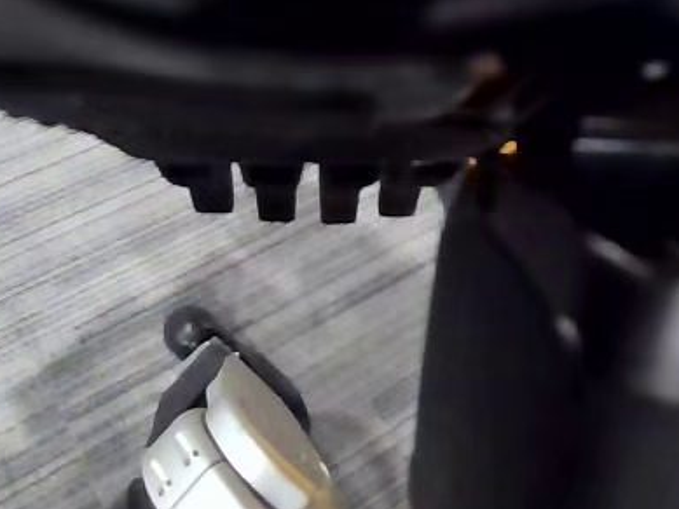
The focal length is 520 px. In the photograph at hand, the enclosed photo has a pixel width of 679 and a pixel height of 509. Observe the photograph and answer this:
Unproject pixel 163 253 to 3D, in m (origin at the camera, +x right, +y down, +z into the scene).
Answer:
(-0.211, 0.000, 0.614)

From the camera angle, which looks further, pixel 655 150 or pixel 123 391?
pixel 123 391

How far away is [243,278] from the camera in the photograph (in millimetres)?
637

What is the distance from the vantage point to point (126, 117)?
60 mm

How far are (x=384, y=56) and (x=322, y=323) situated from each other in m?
0.613

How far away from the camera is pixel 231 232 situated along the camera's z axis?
641 mm

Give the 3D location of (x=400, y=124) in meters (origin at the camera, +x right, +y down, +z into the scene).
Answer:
(0.007, -0.015, 0.060)

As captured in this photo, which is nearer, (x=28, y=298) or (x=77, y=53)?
(x=77, y=53)

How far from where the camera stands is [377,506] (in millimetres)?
634

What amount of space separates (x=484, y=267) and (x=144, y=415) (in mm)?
601

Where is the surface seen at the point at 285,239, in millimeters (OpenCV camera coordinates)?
(-68, -18, 660)

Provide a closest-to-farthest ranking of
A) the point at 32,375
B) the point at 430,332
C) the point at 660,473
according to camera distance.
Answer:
the point at 660,473 < the point at 430,332 < the point at 32,375

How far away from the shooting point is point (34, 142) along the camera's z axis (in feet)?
1.972

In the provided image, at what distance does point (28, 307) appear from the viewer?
569 mm

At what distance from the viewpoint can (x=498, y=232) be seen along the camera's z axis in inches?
2.02

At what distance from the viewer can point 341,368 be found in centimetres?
65.1

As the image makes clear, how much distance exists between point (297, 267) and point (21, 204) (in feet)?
1.090

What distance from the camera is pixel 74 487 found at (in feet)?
1.819

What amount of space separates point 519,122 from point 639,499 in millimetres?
35

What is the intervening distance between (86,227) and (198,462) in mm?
406

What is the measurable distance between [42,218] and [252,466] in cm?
45.1

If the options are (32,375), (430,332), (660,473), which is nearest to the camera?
(660,473)

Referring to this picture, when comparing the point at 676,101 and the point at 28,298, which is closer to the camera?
the point at 676,101
